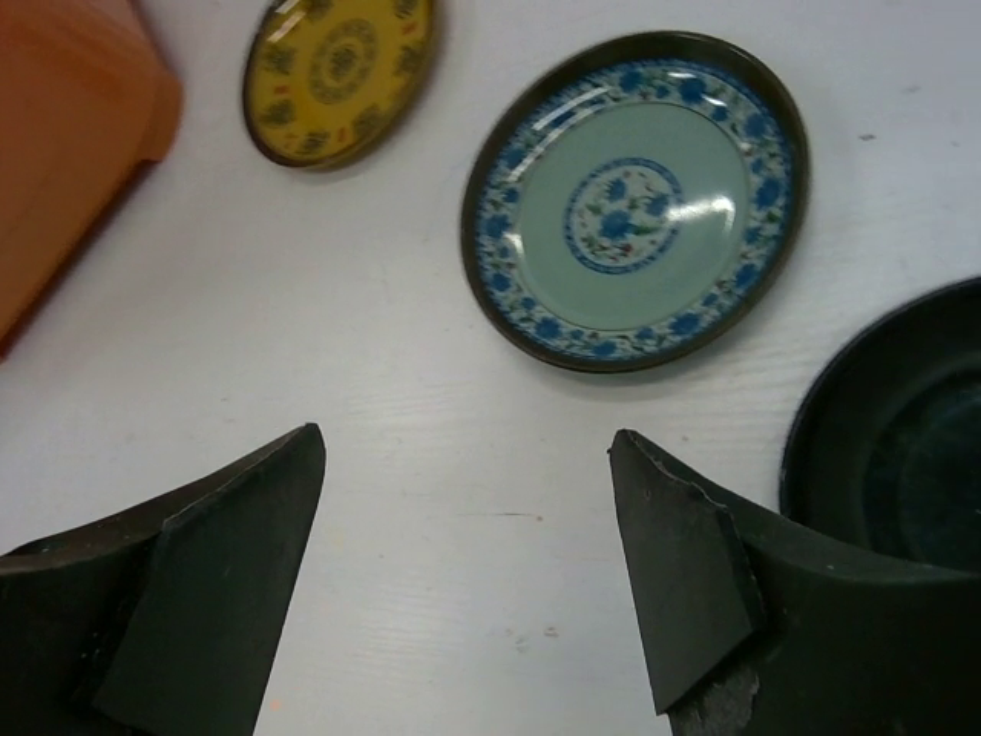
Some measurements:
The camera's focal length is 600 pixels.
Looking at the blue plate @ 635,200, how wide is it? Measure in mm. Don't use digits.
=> one hundred forty-eight millimetres
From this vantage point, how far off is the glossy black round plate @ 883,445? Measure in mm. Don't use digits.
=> two hundred three millimetres
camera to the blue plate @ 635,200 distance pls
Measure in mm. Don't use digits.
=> two hundred sixty-two millimetres
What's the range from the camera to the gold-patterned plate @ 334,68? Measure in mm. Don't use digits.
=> three hundred sixty-seven millimetres
